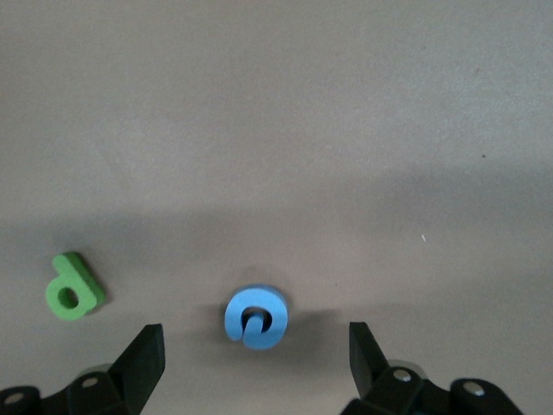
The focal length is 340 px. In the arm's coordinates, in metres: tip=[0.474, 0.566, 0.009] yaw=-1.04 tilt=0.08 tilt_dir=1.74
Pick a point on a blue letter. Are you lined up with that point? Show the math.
Blue letter: at (255, 318)
Going straight down, the gripper lands at: (257, 328)
Offset right in the image ≈ -0.001 m
Offset up in the image ≈ 0.005 m
Image right, in the arm's axes = (cos(yaw), sin(yaw)) = (cos(-1.04), sin(-1.04)) = (0.506, -0.862)
Image up, in the arm's axes = (-sin(yaw), cos(yaw)) = (0.862, 0.506)
Move = offset right * image right + offset up * image up = -0.001 * (0.506, -0.862) + 0.005 * (0.862, 0.506) = (0.004, 0.003) m
Target = tip + move = (0.474, 0.566) + (0.004, 0.003) = (0.478, 0.569) m
Distance to move = sqrt(0.004^2 + 0.003^2) = 0.005 m
Lined up (within 0.02 m)? 0.005 < 0.02, so yes
